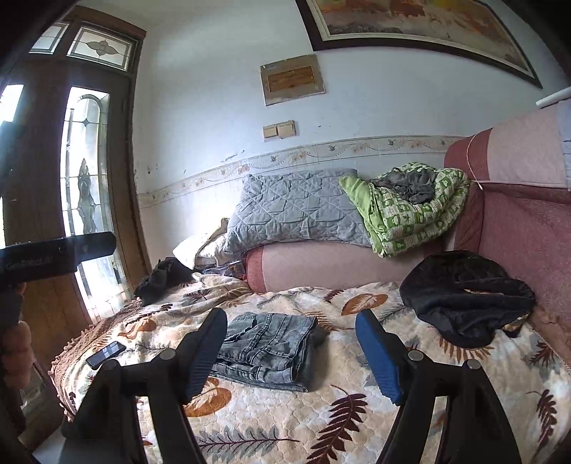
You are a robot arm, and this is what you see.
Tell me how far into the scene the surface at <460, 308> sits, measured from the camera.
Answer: 40.2 cm
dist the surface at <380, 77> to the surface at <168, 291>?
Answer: 150.7 cm
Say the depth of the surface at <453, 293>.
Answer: 42.4 cm
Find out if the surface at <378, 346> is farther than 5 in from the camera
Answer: no
